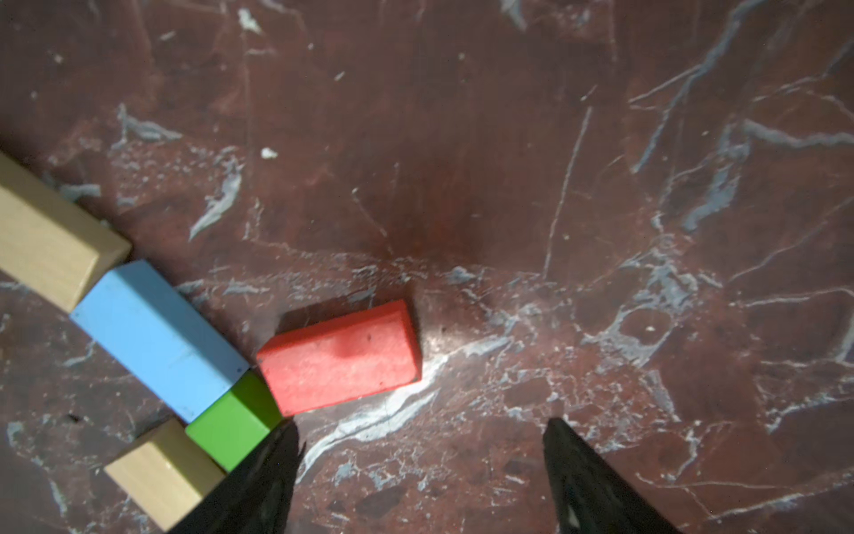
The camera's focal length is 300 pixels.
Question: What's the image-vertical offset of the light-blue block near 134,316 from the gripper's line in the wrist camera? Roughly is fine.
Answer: up by 19 mm

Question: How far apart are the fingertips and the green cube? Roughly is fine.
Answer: approximately 89 mm

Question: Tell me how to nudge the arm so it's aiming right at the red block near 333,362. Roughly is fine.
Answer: left by 35 mm and up by 2 mm

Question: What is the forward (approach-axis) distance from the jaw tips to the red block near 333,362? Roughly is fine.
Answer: approximately 27 mm

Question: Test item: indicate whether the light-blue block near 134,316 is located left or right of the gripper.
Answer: left

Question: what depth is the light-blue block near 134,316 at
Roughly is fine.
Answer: approximately 115 mm

